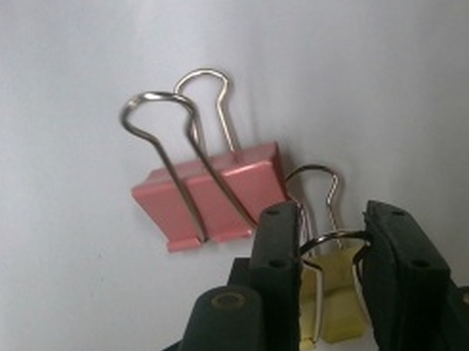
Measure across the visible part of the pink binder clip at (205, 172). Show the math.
Actual size: about 4.5 cm
Endpoints: (193, 105), (217, 240)
Size in the image = sqrt((217 - 193)^2 + (240 - 105)^2) = 137 px
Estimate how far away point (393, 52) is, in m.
0.132
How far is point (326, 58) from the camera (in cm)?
13.2
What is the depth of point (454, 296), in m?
0.074
